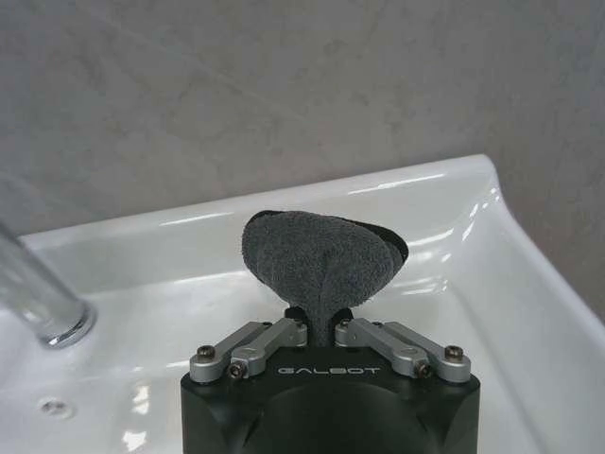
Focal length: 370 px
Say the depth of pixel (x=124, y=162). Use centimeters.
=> Roughly 31.7 cm from the viewpoint.
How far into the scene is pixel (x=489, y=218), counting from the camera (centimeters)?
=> 30.2 cm or so.
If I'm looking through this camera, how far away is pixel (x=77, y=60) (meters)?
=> Close to 0.263 m.
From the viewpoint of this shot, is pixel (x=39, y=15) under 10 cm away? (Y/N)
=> N.
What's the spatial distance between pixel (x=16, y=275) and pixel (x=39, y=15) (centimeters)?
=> Just about 18.8 cm.
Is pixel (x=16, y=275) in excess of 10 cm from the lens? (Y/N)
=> Y.
